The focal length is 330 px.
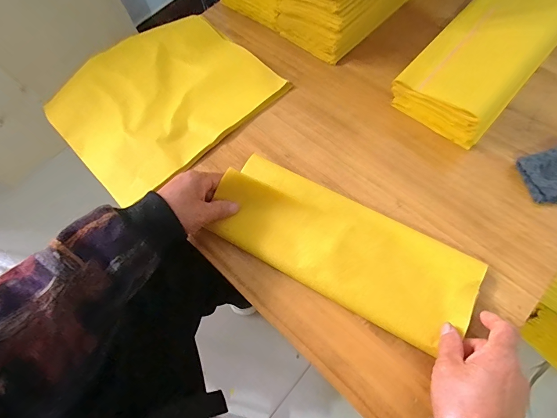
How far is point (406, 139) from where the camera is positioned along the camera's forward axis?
1.522ft

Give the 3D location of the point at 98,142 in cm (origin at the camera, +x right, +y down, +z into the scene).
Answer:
(-26.4, -9.9, 50.6)

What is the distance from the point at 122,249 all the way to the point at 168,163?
172mm

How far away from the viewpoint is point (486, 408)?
10.02 inches

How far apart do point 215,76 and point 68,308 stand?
380 millimetres

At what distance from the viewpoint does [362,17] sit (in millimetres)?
495

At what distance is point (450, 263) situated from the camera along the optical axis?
1.215 feet

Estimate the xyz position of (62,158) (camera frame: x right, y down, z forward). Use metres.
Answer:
(-0.643, -0.150, 1.033)

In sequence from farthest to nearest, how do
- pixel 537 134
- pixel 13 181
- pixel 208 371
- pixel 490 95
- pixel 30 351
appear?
pixel 13 181 > pixel 208 371 > pixel 537 134 > pixel 490 95 > pixel 30 351

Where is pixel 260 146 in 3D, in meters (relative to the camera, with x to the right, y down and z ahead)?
(-0.025, -0.089, 0.479)

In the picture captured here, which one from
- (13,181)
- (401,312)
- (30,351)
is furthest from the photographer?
(13,181)

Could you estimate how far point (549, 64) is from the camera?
503 mm

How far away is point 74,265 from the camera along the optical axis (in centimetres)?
31.0

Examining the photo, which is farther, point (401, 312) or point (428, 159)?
point (428, 159)

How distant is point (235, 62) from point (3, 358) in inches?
18.30

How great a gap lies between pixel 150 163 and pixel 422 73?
0.384 m

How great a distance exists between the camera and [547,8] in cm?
43.5

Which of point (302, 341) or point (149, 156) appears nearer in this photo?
point (302, 341)

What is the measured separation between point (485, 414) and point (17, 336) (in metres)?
0.379

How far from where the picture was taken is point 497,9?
1.501 feet

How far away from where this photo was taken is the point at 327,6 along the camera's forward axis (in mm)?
453

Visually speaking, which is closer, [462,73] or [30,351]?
[30,351]

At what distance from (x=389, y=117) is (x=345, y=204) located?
16.6cm
